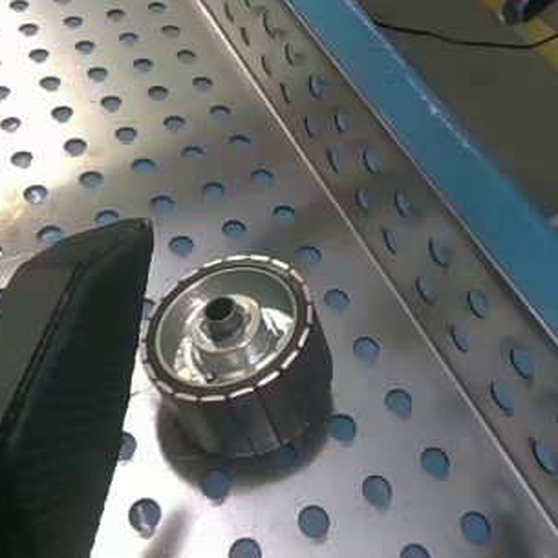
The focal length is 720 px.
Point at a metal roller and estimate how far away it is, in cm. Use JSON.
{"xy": [235, 355], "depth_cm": 14.2}
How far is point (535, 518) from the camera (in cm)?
14.9
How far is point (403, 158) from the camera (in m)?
0.173
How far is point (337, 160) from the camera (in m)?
0.201
